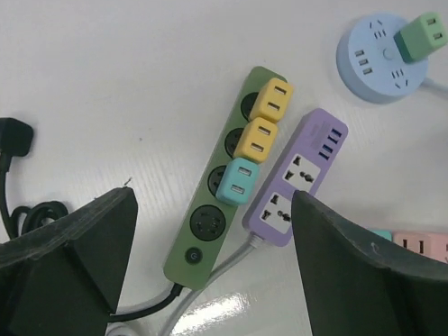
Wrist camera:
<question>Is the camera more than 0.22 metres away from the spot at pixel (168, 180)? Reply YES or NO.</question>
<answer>YES</answer>
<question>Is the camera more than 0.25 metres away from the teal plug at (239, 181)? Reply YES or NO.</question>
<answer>YES</answer>
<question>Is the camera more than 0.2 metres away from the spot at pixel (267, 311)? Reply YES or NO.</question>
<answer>YES</answer>
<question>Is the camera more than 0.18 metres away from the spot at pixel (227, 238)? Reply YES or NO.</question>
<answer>YES</answer>
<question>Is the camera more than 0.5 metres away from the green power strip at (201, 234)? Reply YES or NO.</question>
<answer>NO</answer>
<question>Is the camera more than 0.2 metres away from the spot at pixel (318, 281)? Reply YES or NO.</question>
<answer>NO</answer>
